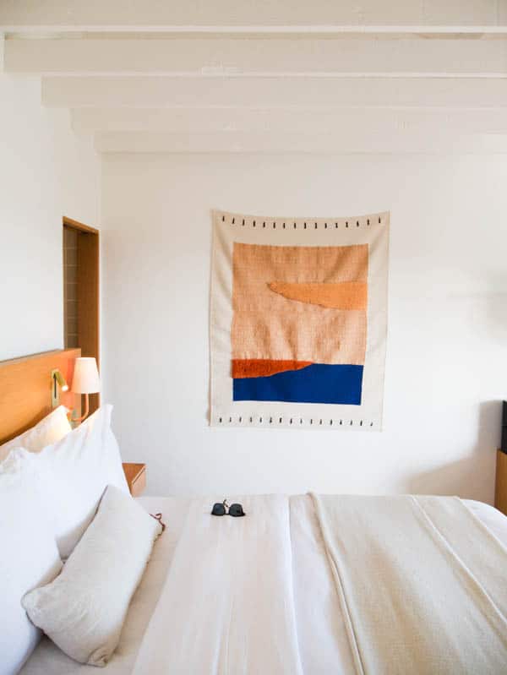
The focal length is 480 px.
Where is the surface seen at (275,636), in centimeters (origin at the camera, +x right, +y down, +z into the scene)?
(6, 80, 127)

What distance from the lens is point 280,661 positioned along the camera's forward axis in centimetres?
119

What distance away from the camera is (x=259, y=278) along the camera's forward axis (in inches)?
127

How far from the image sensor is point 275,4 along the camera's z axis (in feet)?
5.17

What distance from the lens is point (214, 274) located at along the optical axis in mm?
3246

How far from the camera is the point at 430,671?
1.21m

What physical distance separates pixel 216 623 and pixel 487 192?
303cm

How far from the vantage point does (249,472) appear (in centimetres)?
331

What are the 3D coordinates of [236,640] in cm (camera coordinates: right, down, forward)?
(-5, 80, 126)

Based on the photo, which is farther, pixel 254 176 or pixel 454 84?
pixel 254 176

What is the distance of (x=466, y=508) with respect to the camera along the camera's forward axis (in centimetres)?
209

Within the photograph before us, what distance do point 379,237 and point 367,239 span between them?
0.08 meters

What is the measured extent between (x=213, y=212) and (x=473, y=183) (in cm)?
174

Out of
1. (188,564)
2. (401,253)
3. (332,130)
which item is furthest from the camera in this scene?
(401,253)

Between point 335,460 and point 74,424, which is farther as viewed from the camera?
point 335,460

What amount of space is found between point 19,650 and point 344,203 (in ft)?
9.44

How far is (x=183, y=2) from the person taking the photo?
159 cm

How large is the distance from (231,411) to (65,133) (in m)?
1.97

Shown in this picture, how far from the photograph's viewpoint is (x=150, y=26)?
1.61 m

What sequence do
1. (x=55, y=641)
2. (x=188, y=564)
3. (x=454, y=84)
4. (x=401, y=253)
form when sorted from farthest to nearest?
1. (x=401, y=253)
2. (x=454, y=84)
3. (x=188, y=564)
4. (x=55, y=641)

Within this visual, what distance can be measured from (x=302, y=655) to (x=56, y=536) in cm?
83

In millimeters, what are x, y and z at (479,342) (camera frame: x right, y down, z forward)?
(1527, 34, 3217)
